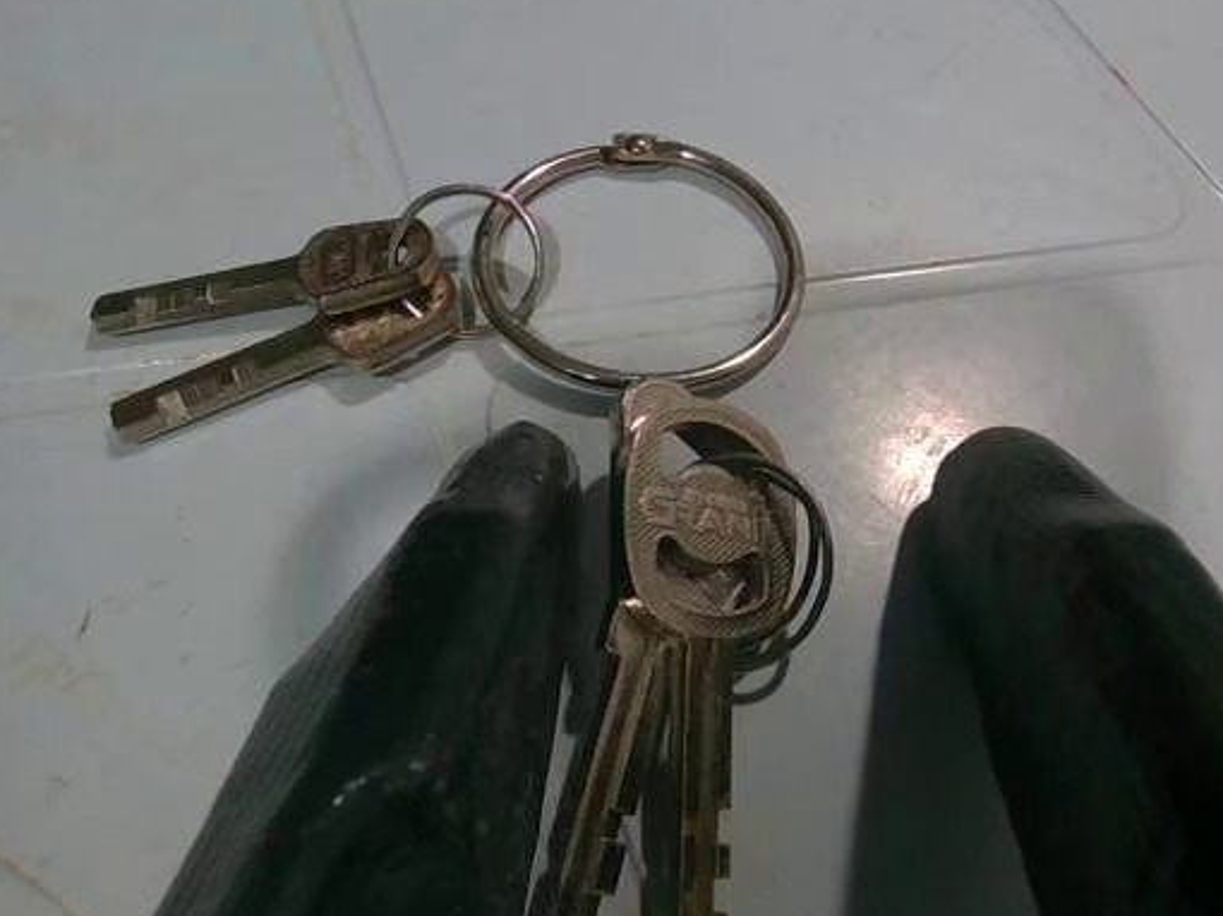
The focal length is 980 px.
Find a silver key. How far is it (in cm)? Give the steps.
Pixel: (344, 269)
Edge pixels: (93, 330), (433, 245)
Apparent size = sqrt((433 - 93)^2 + (330 - 245)^2) = 350 px
Real size: about 4.1 cm
Distance from the camera = focal length * real size / apparent size = 980 * 4.1 / 350 = 11.5 cm
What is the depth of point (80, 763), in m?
0.092
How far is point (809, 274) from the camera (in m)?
0.128
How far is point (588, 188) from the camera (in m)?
0.133
